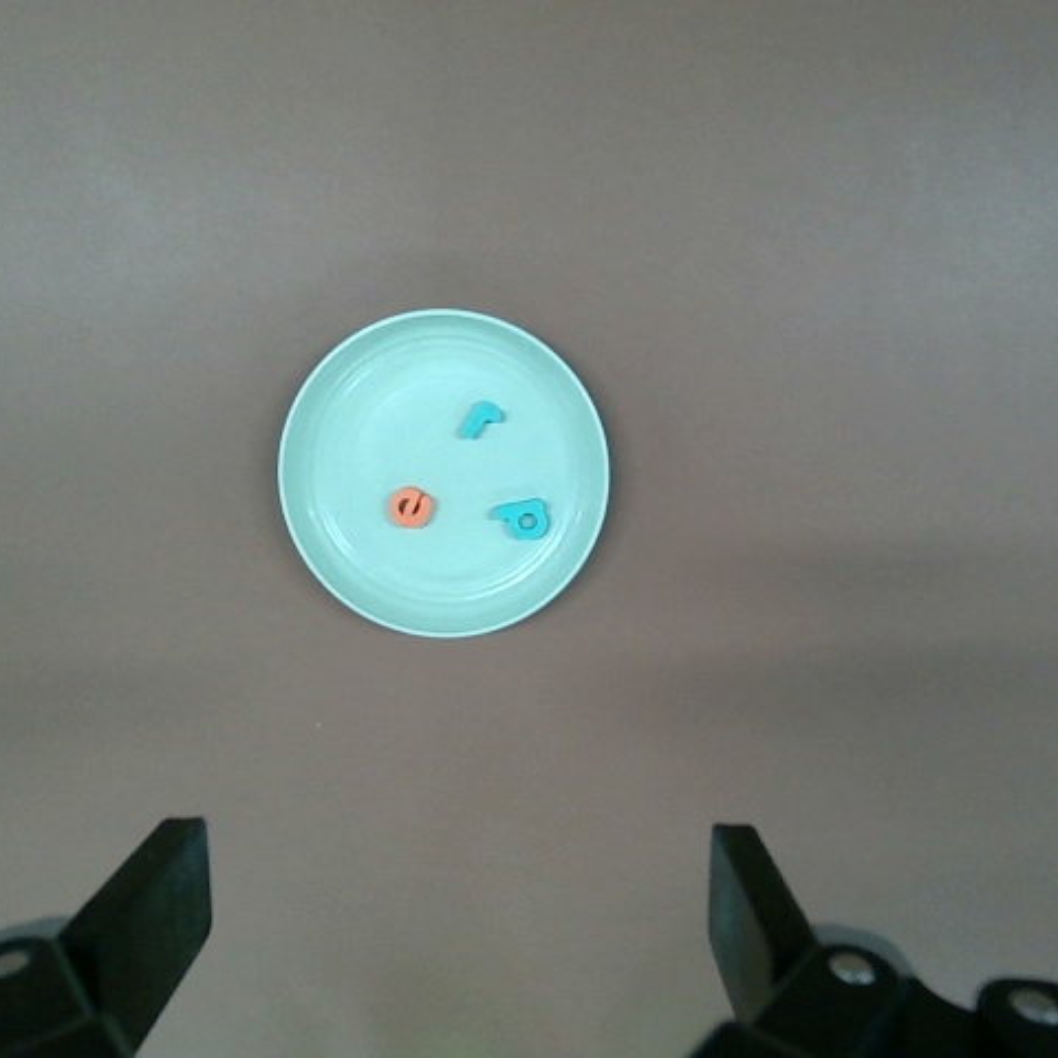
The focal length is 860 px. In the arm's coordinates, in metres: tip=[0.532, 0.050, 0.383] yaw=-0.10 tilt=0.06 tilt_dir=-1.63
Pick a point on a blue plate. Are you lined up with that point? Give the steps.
Blue plate: at (441, 452)
Spot straight below the gripper: (498, 522)
Offset right in the image: about -0.035 m
Offset up in the image: about 0.045 m
Image right, in the arm's axes = (cos(yaw), sin(yaw)) = (cos(-0.10), sin(-0.10)) = (0.995, -0.100)
Image up, in the arm's axes = (-sin(yaw), cos(yaw)) = (0.100, 0.995)
Move = offset right * image right + offset up * image up = -0.035 * (0.995, -0.100) + 0.045 * (0.100, 0.995) = (-0.030, 0.048) m
Target = tip + move = (0.532, 0.050) + (-0.030, 0.048) = (0.502, 0.098) m
Distance to move = sqrt((-0.030)^2 + 0.048^2) = 0.057 m
Lined up (within 0.02 m)? 0.057 >= 0.02, so no
